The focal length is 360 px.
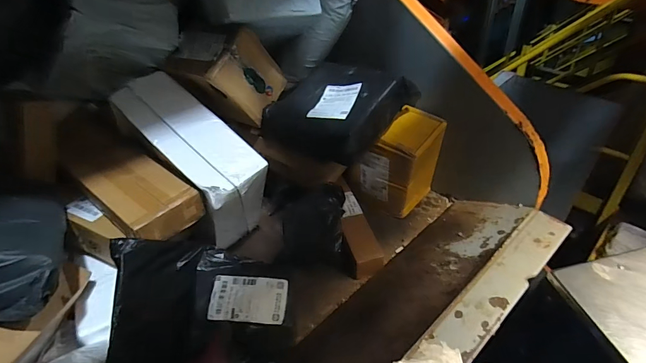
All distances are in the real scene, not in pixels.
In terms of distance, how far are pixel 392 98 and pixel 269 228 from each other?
0.394 meters

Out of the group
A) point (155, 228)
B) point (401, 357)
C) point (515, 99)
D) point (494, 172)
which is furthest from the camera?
point (515, 99)

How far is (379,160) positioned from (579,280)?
0.391 m

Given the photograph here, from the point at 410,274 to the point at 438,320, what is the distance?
5.22 inches

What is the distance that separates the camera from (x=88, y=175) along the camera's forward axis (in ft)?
2.084

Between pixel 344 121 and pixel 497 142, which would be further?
pixel 497 142

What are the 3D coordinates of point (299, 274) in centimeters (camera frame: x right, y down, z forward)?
(-4.7, 18.1, 70.5)

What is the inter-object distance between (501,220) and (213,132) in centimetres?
58.0

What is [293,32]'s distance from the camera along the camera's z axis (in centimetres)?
74.4

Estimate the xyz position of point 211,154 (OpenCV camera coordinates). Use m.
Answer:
(-0.196, -0.046, 0.638)

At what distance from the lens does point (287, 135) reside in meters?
0.728

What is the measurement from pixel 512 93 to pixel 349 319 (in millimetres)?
1171

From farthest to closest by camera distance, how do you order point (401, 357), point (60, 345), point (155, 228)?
1. point (60, 345)
2. point (155, 228)
3. point (401, 357)

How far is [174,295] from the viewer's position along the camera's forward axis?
60.9 cm

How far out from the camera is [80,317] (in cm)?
60.7

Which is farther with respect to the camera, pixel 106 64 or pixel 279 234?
pixel 279 234

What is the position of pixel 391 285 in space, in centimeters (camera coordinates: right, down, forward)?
(12.8, 19.3, 67.7)

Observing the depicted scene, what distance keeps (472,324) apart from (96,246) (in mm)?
650

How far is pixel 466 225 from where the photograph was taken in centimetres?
74.9

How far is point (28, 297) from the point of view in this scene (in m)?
0.456

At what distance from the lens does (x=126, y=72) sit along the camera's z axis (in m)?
0.706

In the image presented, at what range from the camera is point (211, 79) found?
635mm
